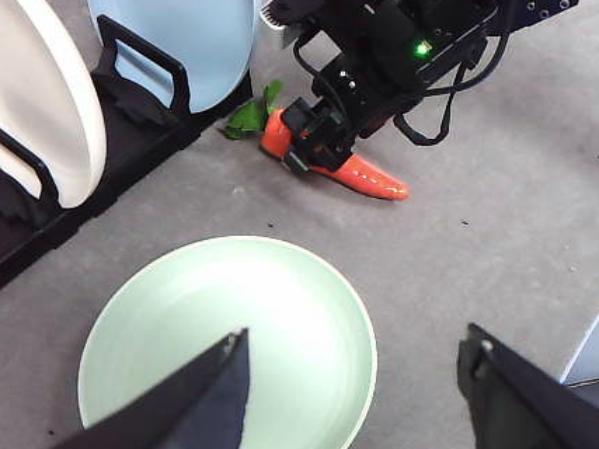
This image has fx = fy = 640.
Depth to point (66, 442), please. In mm, please.
Answer:
89 mm
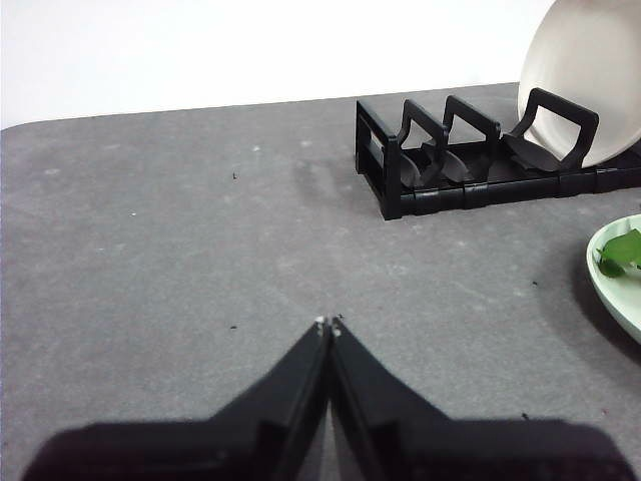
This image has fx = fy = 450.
Depth to point (284, 462), please. In mm, please.
Answer:
72 mm
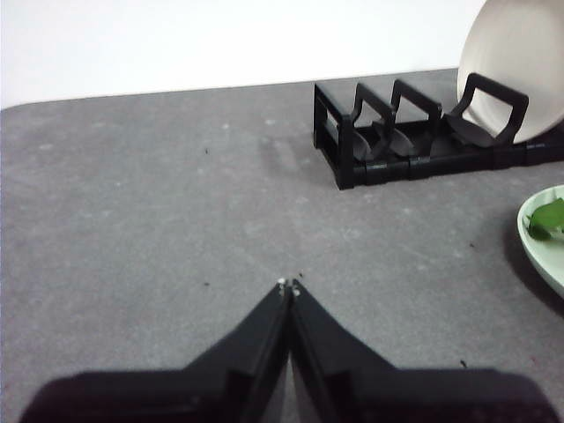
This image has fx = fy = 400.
Depth to point (207, 127), please. In mm, please.
Answer:
570 mm
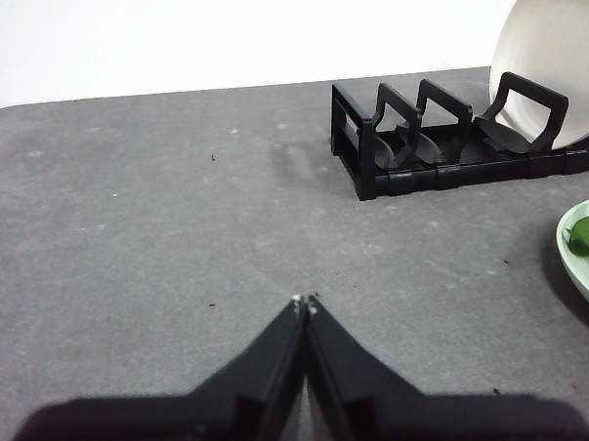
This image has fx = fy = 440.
Depth to point (27, 296), please. In mm, please.
Answer:
324 mm
